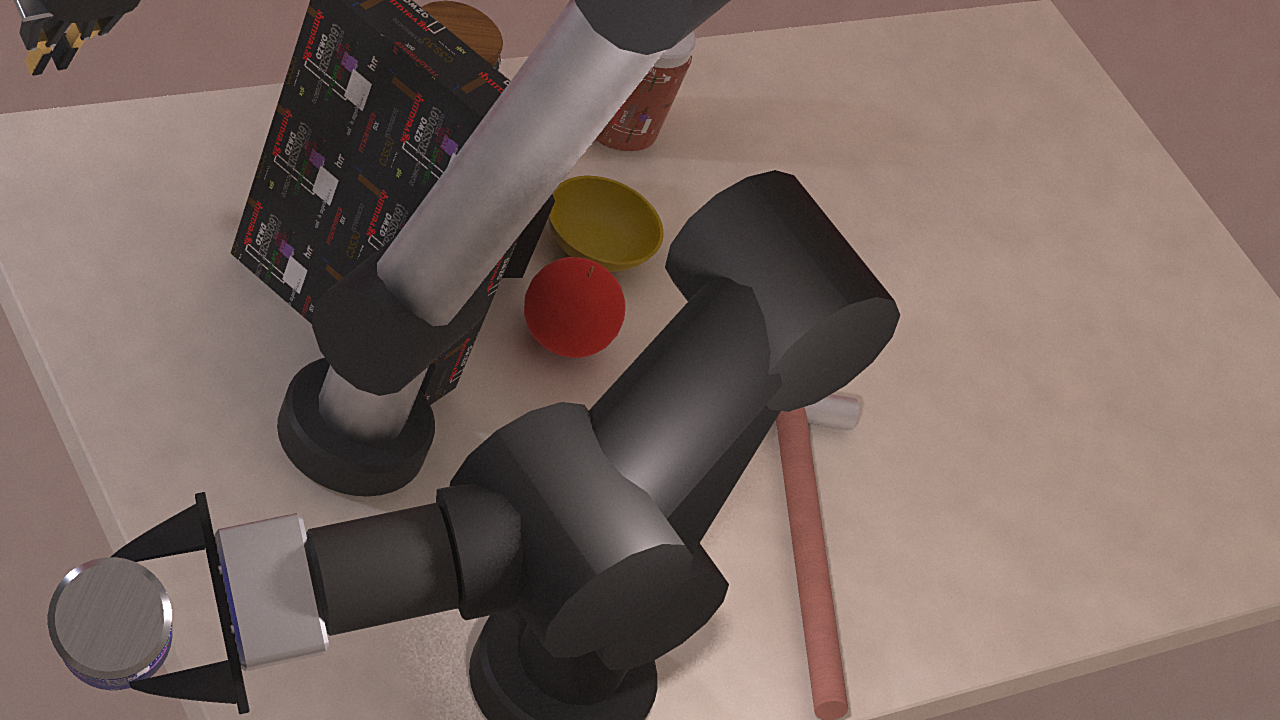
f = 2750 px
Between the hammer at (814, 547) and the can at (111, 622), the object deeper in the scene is the hammer.
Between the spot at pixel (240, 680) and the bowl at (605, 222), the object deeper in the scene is the bowl at (605, 222).
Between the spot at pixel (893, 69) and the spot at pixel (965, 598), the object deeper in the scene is the spot at pixel (893, 69).
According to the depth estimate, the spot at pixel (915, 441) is 2.26 m from the camera.
